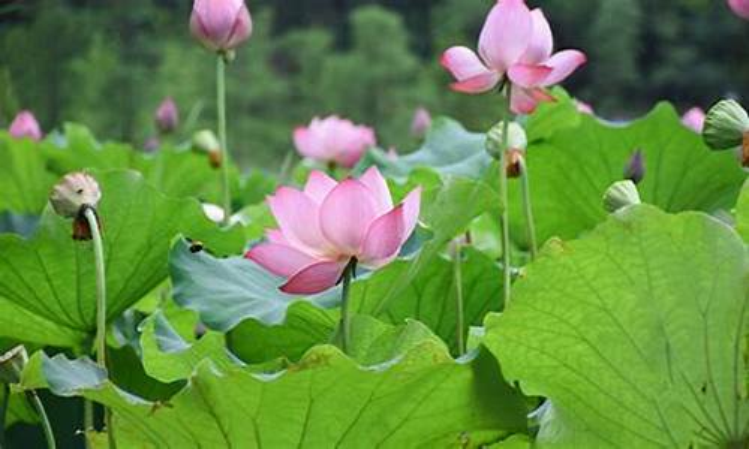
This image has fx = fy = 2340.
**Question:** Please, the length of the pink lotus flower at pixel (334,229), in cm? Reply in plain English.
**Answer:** End to end, the pink lotus flower at pixel (334,229) spans about 19.6 centimeters.

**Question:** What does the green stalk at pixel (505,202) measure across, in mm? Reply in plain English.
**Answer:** The width of the green stalk at pixel (505,202) is 11 millimeters.

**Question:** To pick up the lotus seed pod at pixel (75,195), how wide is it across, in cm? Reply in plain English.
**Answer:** To grasp the lotus seed pod at pixel (75,195), the gripper must open about 5.7 centimeters.

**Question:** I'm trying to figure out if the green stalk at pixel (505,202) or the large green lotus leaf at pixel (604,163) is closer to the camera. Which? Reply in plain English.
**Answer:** Of the green stalk at pixel (505,202) and the large green lotus leaf at pixel (604,163), the shallower in depth is the green stalk.

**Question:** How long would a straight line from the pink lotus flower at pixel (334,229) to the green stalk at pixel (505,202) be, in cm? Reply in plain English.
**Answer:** Going straight from the pink lotus flower at pixel (334,229) to the green stalk at pixel (505,202) covers 44.1 centimeters.

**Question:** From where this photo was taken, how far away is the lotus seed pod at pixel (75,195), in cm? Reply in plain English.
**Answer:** The range from the camera to the lotus seed pod at pixel (75,195) is 260.5 centimeters.

